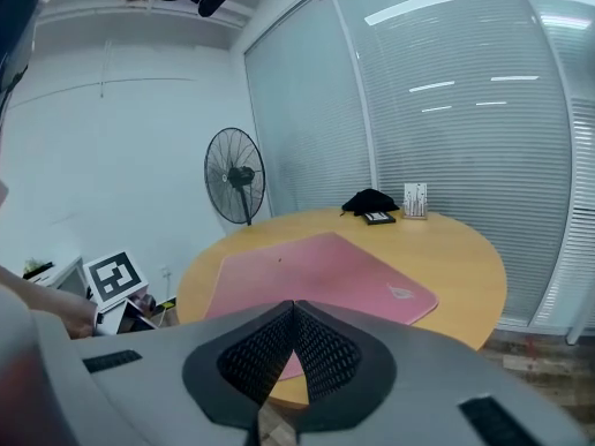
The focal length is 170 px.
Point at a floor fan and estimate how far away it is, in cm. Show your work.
Location: (233, 165)
Opposite edges: (204, 176), (264, 176)
Span in the image = 264 − 204 = 60 px
True span ≈ 48.5 cm
Distance = focal length × true span ÷ span in the image = 170 × 48.5 ÷ 60 = 137.4 cm
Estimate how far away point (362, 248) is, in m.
0.470
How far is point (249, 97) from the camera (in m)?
1.472
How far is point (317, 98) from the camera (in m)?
1.045
